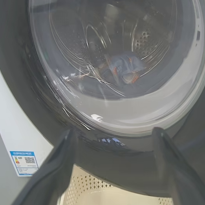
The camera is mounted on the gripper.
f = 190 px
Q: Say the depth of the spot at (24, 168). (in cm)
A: Its depth is about 58.4 cm.
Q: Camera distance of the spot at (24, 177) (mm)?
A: That's 617 mm.
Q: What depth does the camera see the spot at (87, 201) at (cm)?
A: About 55.5 cm.
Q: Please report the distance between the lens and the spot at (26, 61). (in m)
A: Estimated at 0.376 m.
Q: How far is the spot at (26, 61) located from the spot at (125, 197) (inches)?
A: Looks like 17.9 in.
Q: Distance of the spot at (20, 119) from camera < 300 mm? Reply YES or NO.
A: NO
